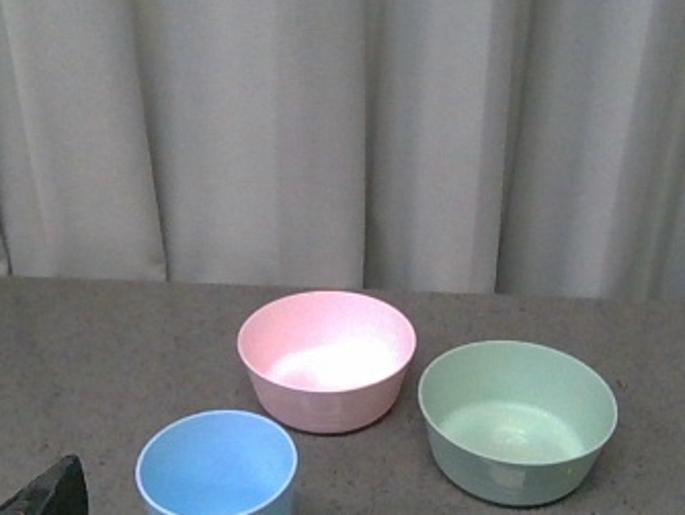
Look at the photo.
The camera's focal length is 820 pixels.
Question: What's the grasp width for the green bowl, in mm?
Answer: 116

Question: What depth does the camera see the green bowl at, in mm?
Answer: 545

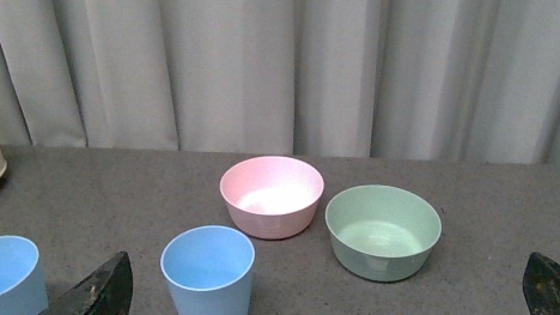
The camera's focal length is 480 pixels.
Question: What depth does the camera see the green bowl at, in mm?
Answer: 549

